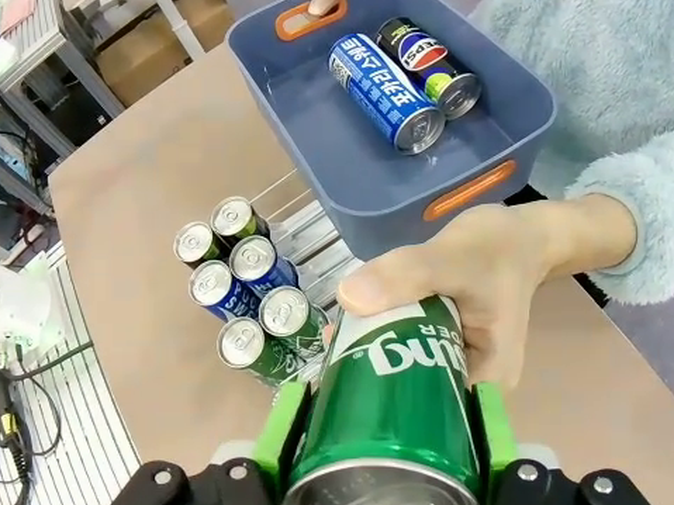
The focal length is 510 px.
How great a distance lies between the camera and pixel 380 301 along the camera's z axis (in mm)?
181

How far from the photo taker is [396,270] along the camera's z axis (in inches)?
7.48

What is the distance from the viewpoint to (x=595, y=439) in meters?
0.491

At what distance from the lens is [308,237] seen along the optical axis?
0.684m

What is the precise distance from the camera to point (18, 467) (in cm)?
78.4

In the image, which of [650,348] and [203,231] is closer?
[203,231]

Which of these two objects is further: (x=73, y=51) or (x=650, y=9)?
(x=73, y=51)

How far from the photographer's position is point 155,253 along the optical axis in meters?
0.751

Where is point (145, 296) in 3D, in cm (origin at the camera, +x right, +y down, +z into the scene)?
(-28.9, 6.4, 72.4)

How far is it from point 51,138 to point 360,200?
1.826 m

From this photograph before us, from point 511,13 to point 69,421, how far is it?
95.3cm

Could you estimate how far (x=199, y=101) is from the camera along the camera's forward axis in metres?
0.873

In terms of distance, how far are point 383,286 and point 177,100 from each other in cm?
82.8

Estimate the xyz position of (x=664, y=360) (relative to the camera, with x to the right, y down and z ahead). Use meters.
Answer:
(0.983, 0.324, 1.274)

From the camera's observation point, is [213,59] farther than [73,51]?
No

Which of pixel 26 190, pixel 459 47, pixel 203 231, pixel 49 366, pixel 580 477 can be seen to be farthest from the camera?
pixel 26 190

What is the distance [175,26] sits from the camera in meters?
1.766

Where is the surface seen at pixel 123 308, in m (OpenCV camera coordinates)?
(-0.328, 0.083, 0.725)

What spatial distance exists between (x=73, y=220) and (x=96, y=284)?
0.160 metres

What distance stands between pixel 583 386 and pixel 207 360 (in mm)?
476

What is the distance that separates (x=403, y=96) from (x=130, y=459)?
72.4cm

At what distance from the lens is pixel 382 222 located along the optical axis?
0.347 m

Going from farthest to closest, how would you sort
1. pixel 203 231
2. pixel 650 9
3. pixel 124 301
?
pixel 124 301 → pixel 203 231 → pixel 650 9
